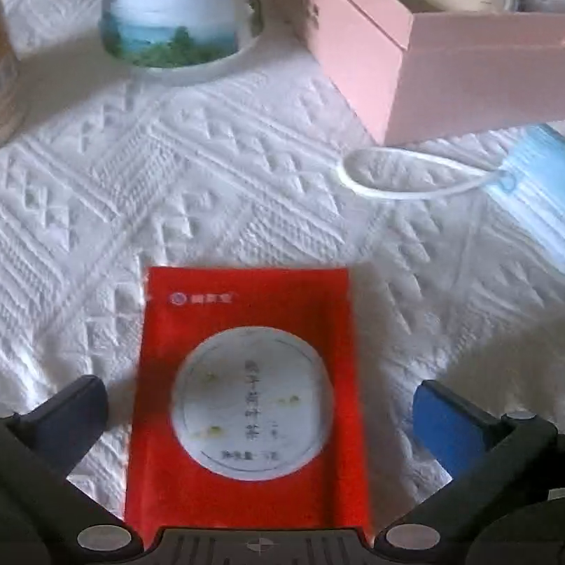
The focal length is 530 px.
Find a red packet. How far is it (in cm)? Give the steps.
Location: (246, 424)
Endpoints: (135, 404), (357, 396)
Size in the image = √((357 - 135)² + (404 - 396)²) = 222 px
Actual size ≈ 6.7 cm
Depth = focal length · actual size / size in the image = 530 · 6.7 / 222 = 16.0 cm
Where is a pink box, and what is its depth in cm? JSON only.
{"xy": [417, 76], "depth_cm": 19.7}
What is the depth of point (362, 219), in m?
0.202
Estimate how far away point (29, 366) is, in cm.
16.1
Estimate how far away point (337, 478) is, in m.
0.137
